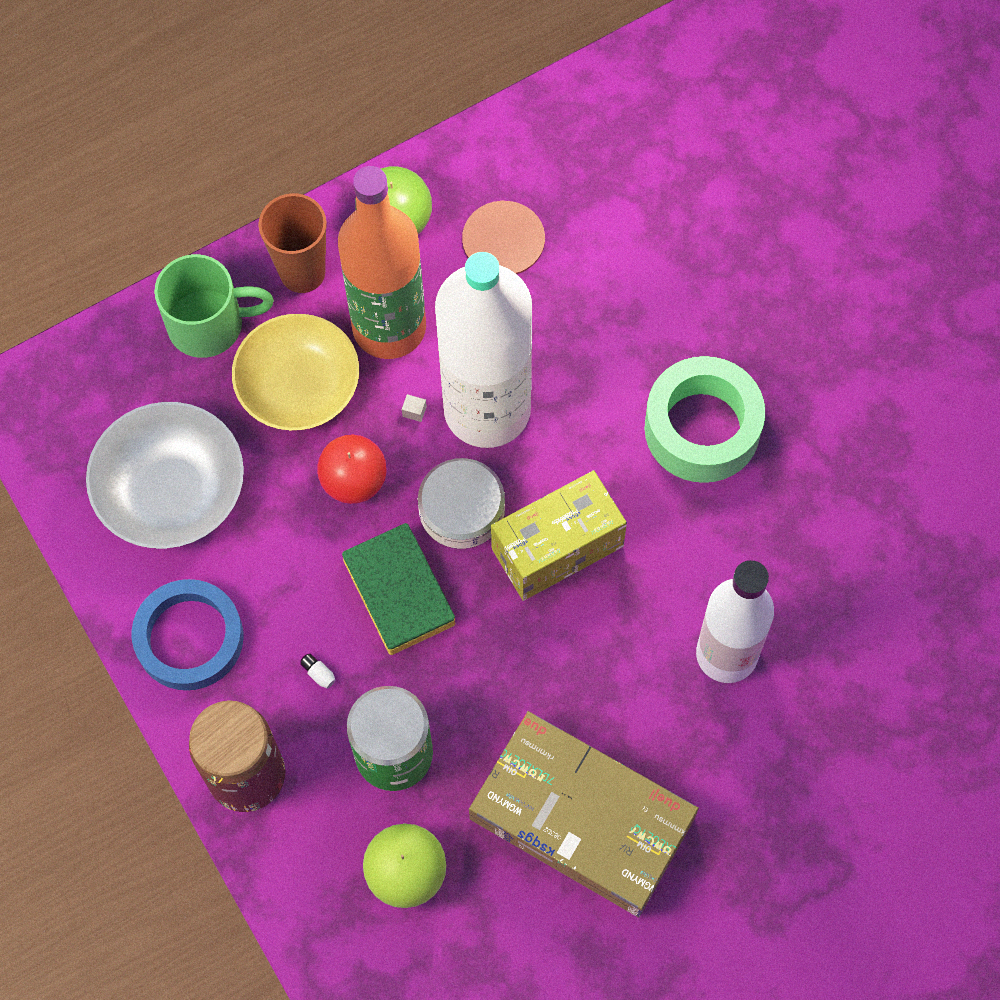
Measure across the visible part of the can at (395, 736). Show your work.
True size ≈ 7.2 cm
Endpoints: (352, 748), (429, 728)
Apparent size = √((429 - 352)² + (748 - 728)²) = 80 px
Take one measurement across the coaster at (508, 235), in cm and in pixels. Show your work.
True size ≈ 8.6 cm
Endpoints: (466, 221), (543, 247)
Apparent size = √((543 - 466)² + (247 - 221)²) = 81 px
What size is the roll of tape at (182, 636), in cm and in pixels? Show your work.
True size ≈ 10.4 cm
Endpoints: (138, 659), (236, 610)
Apparent size = √((236 - 138)² + (659 - 610)²) = 110 px
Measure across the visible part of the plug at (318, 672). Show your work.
True size ≈ 3.9 cm
Endpoints: (302, 657), (332, 684)
Apparent size = √((332 - 302)² + (684 - 657)²) = 40 px
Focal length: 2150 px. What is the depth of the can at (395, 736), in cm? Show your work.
Distance from the camera = focal length · true size / apparent size = 2150 · 7.2 / 80 = 193.5 cm
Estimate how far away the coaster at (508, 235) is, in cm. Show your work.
Distance from the camera = focal length · true size / apparent size = 2150 · 8.6 / 81 = 228.3 cm
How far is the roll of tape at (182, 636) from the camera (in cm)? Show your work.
Distance from the camera = focal length · true size / apparent size = 2150 · 10.4 / 110 = 203.3 cm
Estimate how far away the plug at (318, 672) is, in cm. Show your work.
Distance from the camera = focal length · true size / apparent size = 2150 · 3.9 / 40 = 209.6 cm
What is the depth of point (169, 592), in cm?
207.7
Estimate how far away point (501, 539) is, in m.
2.043
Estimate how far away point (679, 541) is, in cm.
211.6
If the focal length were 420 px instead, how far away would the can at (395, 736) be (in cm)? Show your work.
Distance from the camera = focal length · true size / apparent size = 420 · 7.2 / 80 = 37.8 cm
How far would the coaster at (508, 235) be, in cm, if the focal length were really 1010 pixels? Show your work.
Distance from the camera = focal length · true size / apparent size = 1010 · 8.6 / 81 = 107.2 cm
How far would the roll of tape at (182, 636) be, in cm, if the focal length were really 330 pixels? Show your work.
Distance from the camera = focal length · true size / apparent size = 330 · 10.4 / 110 = 31.2 cm
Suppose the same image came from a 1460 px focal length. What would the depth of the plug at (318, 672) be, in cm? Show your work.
Distance from the camera = focal length · true size / apparent size = 1460 · 3.9 / 40 = 142.3 cm
